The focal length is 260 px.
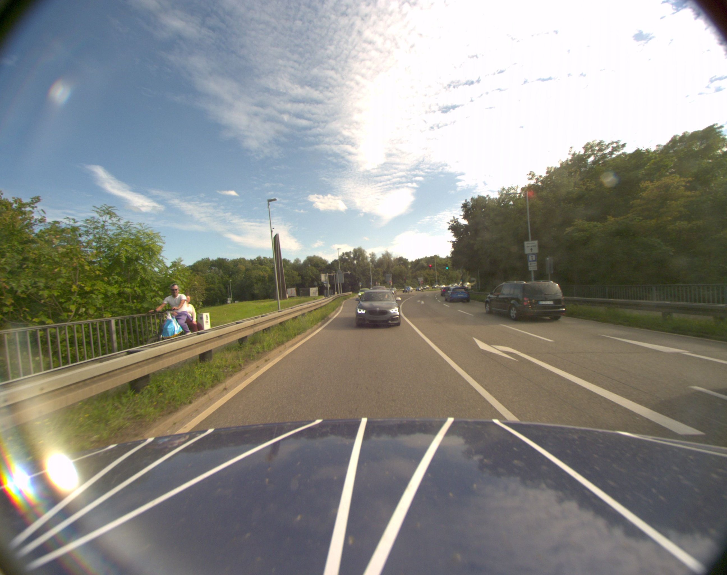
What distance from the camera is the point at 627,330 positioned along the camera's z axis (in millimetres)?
8275

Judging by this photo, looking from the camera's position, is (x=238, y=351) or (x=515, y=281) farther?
(x=515, y=281)

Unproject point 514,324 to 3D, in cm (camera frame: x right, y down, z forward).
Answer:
(598, 136, 1022)

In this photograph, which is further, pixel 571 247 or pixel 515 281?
pixel 515 281

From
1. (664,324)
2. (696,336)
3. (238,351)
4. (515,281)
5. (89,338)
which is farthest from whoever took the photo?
(515,281)

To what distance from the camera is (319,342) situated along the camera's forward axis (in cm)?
781

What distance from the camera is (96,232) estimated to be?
21.2ft

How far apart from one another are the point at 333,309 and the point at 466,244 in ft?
73.0

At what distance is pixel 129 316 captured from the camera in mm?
6659

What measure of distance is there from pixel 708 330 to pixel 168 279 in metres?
15.2

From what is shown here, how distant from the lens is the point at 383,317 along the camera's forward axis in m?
10.4

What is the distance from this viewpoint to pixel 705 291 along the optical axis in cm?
1055

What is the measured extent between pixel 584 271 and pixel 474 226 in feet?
43.2

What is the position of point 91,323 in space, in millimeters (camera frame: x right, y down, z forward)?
(-6539, 798, 6091)

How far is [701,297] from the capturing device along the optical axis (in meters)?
10.4

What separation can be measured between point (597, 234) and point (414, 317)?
35.8ft

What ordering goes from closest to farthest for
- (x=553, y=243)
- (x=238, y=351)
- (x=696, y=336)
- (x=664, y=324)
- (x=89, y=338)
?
(x=238, y=351) → (x=89, y=338) → (x=696, y=336) → (x=664, y=324) → (x=553, y=243)

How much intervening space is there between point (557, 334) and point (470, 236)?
26.5m

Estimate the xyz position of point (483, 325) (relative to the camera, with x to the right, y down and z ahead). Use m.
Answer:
(4.71, 1.39, 10.08)

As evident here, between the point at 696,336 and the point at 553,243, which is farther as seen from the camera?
the point at 553,243

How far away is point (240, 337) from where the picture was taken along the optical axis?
545cm

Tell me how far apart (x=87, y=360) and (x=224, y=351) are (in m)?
3.19

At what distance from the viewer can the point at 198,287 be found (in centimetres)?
958
